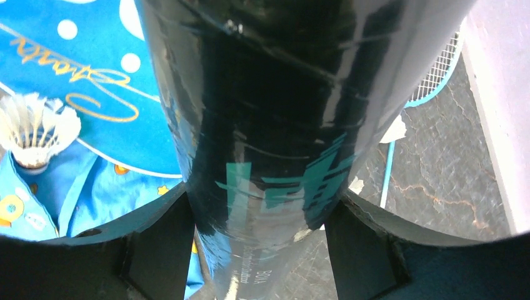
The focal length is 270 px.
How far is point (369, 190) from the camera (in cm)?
39.4
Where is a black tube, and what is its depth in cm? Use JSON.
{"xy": [289, 75], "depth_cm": 4.9}
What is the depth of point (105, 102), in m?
0.286
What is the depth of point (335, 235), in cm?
11.5
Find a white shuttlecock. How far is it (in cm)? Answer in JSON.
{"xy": [39, 127], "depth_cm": 26.2}
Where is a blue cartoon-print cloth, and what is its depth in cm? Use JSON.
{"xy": [57, 202], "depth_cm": 28.2}
